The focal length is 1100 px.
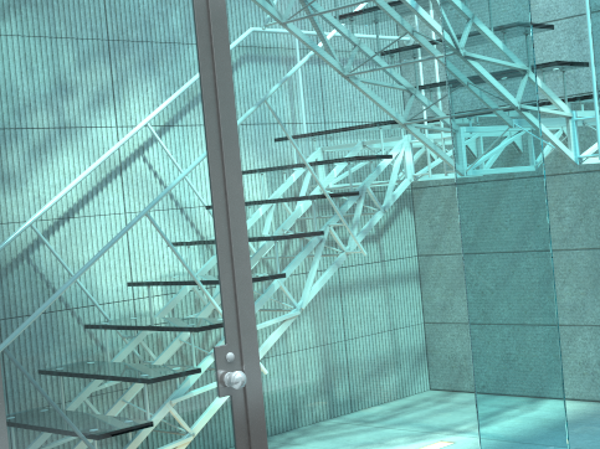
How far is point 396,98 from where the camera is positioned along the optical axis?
11.9ft

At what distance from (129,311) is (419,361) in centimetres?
112

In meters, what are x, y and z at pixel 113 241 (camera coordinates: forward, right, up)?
(2.92, -0.48, -0.04)

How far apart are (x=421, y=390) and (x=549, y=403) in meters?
0.43

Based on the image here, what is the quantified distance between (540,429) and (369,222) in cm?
91

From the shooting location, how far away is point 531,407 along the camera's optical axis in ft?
12.0

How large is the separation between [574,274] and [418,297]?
91 cm

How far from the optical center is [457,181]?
3.80 metres

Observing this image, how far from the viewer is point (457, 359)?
3.77m

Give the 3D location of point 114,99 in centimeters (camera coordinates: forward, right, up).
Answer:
(294, -48, 33)

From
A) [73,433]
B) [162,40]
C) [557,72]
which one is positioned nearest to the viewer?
[73,433]

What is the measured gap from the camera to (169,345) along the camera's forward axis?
3.01m

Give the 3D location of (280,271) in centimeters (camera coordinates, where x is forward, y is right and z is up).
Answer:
(327, -6, -14)

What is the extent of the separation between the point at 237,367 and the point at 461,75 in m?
1.32

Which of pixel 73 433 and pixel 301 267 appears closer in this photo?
pixel 73 433

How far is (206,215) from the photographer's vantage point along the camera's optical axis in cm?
311

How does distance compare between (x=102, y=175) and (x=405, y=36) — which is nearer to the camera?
(x=102, y=175)

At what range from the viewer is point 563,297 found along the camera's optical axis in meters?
4.20

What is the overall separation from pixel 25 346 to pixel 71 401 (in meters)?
0.19

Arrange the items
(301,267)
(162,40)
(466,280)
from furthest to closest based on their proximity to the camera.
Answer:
(466,280) → (301,267) → (162,40)

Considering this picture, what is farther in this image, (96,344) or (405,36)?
(405,36)

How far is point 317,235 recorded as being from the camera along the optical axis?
3.37 meters

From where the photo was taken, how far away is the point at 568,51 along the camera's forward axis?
4300 millimetres
